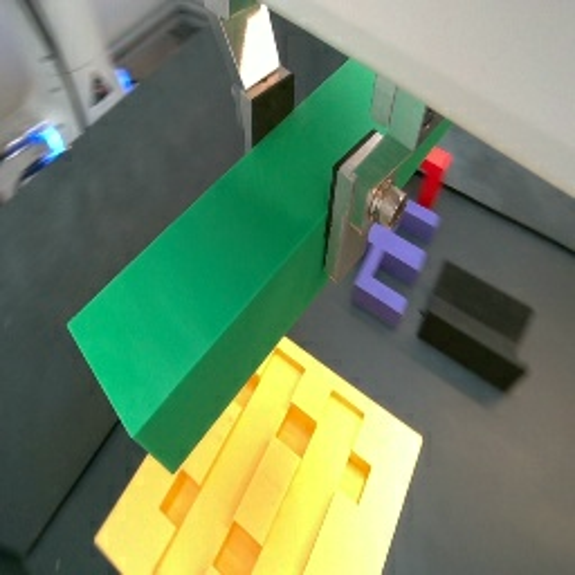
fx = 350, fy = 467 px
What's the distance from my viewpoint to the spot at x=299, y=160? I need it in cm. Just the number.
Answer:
15.2
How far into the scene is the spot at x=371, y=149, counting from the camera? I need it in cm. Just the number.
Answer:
12.8
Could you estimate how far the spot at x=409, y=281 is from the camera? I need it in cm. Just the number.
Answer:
50.4
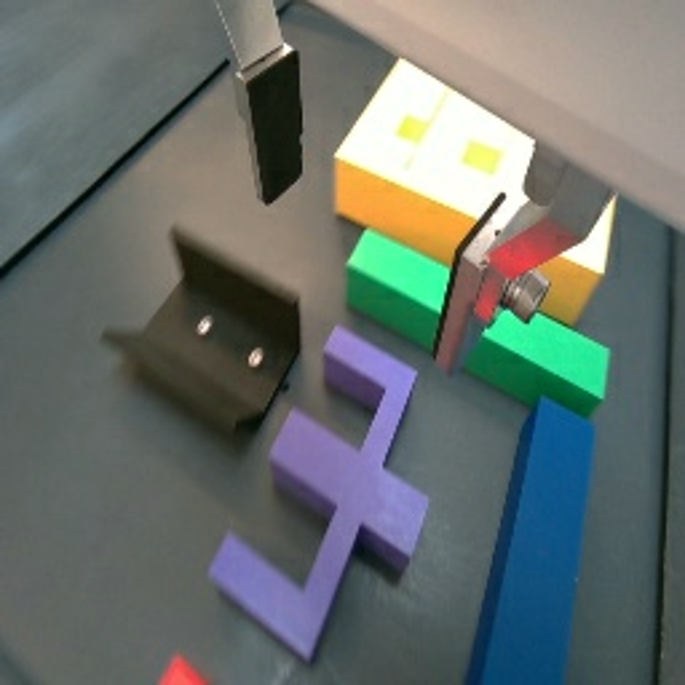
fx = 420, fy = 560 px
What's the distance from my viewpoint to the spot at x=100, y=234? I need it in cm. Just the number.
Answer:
40.0
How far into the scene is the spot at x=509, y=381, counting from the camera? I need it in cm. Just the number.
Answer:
32.1
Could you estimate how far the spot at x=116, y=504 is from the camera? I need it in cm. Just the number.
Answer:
28.4
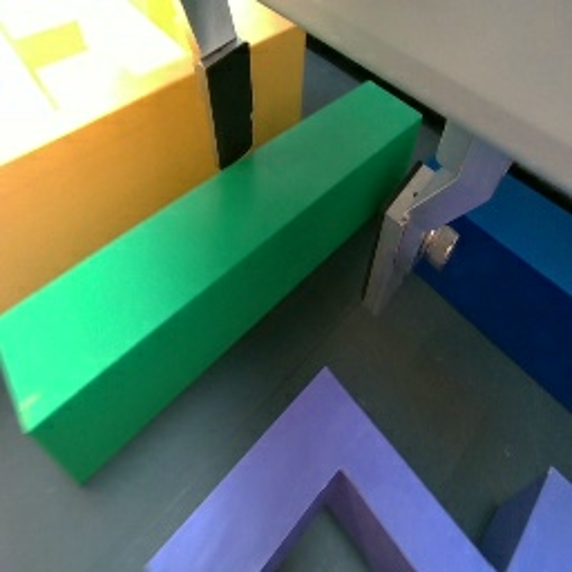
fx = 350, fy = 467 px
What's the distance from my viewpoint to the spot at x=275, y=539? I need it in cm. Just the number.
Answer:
9.1
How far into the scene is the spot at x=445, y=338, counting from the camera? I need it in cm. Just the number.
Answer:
16.1
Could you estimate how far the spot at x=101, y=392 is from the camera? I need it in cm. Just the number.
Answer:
10.9
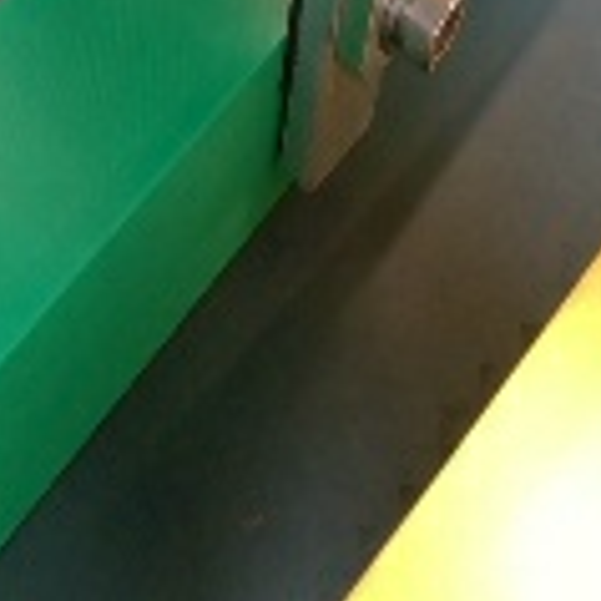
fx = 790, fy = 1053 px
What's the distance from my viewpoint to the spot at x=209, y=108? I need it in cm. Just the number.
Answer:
11.0
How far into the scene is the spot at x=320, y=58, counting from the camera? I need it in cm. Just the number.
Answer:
11.2
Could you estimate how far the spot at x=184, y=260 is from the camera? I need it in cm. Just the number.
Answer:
12.6
